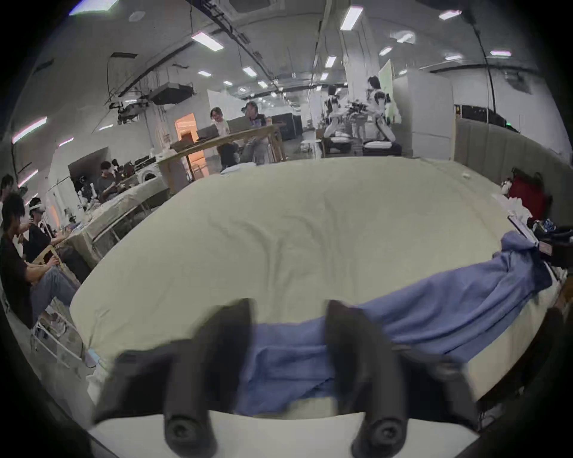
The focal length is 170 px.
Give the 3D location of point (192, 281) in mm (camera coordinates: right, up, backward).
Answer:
(-188, -103, -293)

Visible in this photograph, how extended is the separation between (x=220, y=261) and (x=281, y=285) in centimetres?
15.0

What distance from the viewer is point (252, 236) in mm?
391

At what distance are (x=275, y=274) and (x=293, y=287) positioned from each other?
43mm

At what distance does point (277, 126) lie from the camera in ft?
5.084

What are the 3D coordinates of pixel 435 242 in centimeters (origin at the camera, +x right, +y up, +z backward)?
(31.2, -2.7, -26.7)

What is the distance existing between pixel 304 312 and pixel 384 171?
721 millimetres

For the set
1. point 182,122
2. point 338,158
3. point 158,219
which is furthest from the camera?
point 182,122

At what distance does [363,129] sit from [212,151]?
18.067ft

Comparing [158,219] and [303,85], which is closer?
[158,219]

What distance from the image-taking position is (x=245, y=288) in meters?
0.266

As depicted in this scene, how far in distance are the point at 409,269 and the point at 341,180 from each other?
45.8cm

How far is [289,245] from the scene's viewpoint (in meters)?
0.345

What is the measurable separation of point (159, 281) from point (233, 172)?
89.3 centimetres

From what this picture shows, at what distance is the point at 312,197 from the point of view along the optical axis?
0.515 meters

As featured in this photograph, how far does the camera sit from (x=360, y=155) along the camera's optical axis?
121.36 inches

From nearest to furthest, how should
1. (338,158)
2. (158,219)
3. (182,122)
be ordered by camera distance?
(158,219) < (338,158) < (182,122)

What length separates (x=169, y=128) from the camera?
17.672 ft

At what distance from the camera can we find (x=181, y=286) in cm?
28.4

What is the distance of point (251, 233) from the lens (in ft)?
1.319

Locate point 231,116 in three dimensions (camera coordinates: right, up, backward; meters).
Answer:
(-2.472, 5.043, -6.252)

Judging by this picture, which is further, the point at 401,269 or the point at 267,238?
the point at 267,238

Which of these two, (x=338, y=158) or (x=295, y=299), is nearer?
(x=295, y=299)
